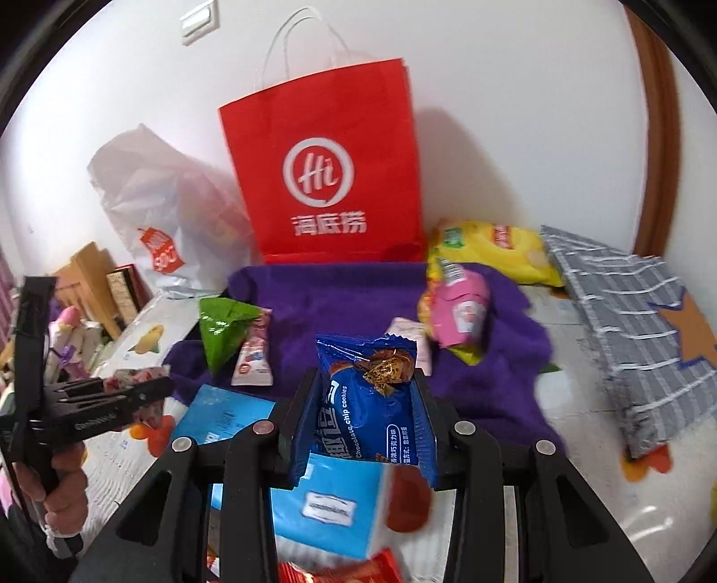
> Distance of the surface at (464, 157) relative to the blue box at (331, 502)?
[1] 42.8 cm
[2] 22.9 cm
[1]
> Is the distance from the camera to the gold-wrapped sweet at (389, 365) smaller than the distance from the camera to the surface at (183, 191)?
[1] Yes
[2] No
[1]
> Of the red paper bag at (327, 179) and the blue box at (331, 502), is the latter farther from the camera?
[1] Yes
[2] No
[2]
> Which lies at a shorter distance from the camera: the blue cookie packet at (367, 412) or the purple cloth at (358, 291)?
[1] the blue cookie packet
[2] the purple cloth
[1]
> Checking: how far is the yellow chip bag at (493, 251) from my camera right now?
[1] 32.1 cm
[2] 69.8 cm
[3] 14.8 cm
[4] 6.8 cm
[1]
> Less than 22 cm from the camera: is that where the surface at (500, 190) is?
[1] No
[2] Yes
[1]
